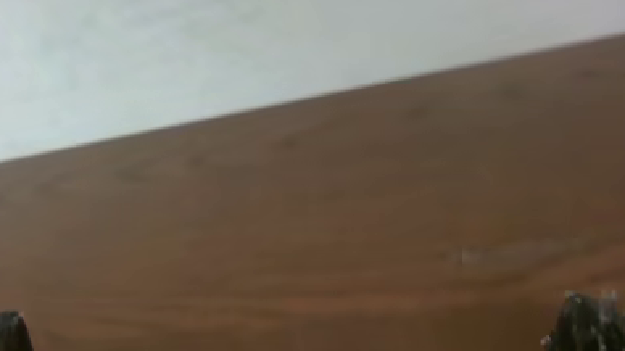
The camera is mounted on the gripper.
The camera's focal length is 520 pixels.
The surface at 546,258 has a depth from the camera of 33.2 cm.
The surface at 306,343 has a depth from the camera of 31.9 cm.
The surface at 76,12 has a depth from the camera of 60.8 cm.
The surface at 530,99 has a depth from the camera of 49.3 cm.
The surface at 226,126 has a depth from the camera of 60.2 cm.
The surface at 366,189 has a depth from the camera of 43.7 cm.
